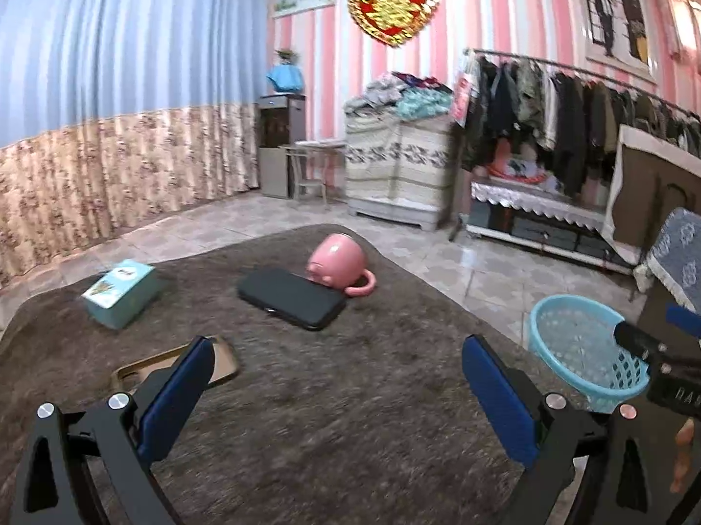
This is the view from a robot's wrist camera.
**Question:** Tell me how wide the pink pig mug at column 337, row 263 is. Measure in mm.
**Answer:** roughly 99 mm

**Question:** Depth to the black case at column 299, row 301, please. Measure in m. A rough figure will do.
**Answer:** roughly 0.41 m

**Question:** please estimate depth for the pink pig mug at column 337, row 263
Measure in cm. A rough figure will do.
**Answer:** roughly 43 cm

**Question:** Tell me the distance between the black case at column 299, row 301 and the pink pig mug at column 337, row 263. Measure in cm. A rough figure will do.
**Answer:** roughly 8 cm

